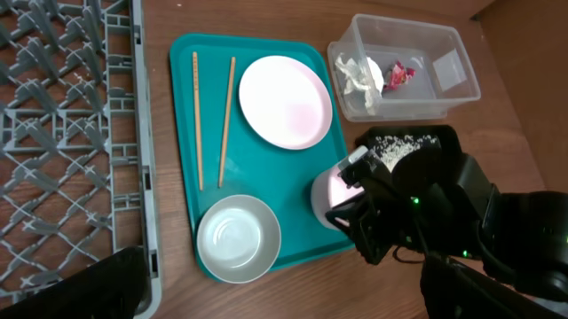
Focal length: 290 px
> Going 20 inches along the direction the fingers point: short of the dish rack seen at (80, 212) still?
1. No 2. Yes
1. No
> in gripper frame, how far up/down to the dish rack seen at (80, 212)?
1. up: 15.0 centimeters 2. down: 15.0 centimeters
2. down: 15.0 centimeters
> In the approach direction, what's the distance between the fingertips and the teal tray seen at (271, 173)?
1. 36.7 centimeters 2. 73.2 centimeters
1. 36.7 centimeters
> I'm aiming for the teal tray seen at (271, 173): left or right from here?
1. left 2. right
1. left
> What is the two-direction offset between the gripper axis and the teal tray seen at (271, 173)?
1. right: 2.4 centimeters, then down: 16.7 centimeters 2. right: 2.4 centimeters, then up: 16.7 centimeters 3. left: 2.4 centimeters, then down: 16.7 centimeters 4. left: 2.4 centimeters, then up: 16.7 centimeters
3. left: 2.4 centimeters, then down: 16.7 centimeters
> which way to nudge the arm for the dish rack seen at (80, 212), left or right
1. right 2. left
2. left
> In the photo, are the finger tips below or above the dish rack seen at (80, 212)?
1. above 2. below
2. below
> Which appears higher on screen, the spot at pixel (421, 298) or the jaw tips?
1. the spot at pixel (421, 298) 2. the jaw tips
2. the jaw tips
